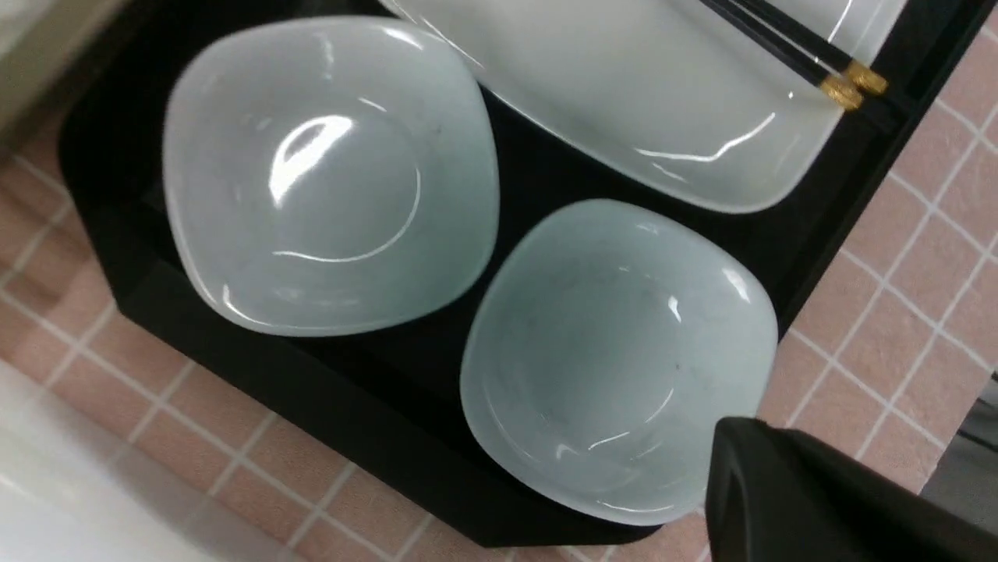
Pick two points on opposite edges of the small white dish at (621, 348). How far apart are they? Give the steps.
True span ≈ 12.4 cm
Edge pixels: (537, 491), (692, 232)
Apparent span = √((692 − 537)² + (491 − 232)²) = 302 px
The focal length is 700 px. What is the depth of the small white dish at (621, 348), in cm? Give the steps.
Distance from the camera = focal length × true span / apparent span = 700 × 12.4 / 302 = 28.7 cm
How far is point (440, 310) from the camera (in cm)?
30.2
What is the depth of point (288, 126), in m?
0.291
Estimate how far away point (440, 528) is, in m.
0.303
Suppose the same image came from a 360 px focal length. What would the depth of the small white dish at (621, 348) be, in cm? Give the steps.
Distance from the camera = focal length × true span / apparent span = 360 × 12.4 / 302 = 14.8 cm
